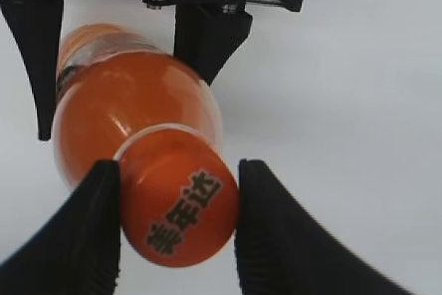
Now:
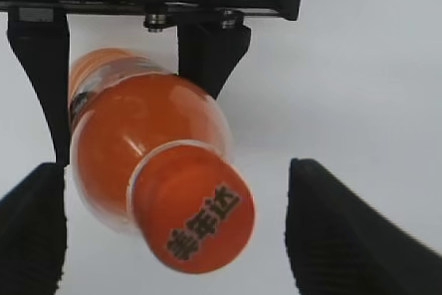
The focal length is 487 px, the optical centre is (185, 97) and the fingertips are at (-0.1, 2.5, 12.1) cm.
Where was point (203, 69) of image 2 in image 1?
[199, 52]
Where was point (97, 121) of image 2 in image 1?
[83, 95]
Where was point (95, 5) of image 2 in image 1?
out of view
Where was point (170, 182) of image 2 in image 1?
[153, 167]
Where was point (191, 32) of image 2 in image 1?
[190, 13]
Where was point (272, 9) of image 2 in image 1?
out of view
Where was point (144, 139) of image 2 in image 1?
[131, 118]
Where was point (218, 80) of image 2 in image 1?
[214, 65]
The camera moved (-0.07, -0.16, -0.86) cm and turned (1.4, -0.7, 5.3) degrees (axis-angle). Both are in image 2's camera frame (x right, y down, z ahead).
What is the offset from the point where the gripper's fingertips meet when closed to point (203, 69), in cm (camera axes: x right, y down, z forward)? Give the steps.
Match in image 1: (199, 52)
Lens distortion: small
Corrected for the turn = (199, 52) rotated by (-1.4, 0.7, -5.3) degrees = (201, 63)
Disparity in y = 63 - 69 = -6 px, too small to triangulate
Depth by eye ≈ 23.4 cm
Right of the camera = (x - centre x) · depth / focal length = (203 - 185) · 23.4 / 487 = 0.9 cm
Down from the camera = (y - centre y) · depth / focal length = (69 - 97) · 23.4 / 487 = -1.3 cm
Offset = (right, down, depth) - fingertips = (0.9, -1.3, 23.4) - (-0.1, 2.5, 12.1) = (1.0, -3.8, 11.3) cm
Between the fingers? no
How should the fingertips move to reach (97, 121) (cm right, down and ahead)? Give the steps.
Match in image 1: (83, 95)
Lens distortion: small
Corrected for the turn = (83, 95) rotated by (-1.4, 0.7, -5.3) degrees = (90, 116)
Disparity in x = 90 - 97 = -7 px, too small to triangulate
Depth by eye ≈ 16.5 cm
Right of the camera = (x - centre x) · depth / focal length = (97 - 185) · 16.5 / 487 = -3.0 cm
Down from the camera = (y - centre y) · depth / focal length = (121 - 97) · 16.5 / 487 = 0.8 cm
Offset = (right, down, depth) - fingertips = (-3.0, 0.8, 16.5) - (-0.1, 2.5, 12.1) = (-2.9, -1.7, 4.4) cm
Between the fingers? no
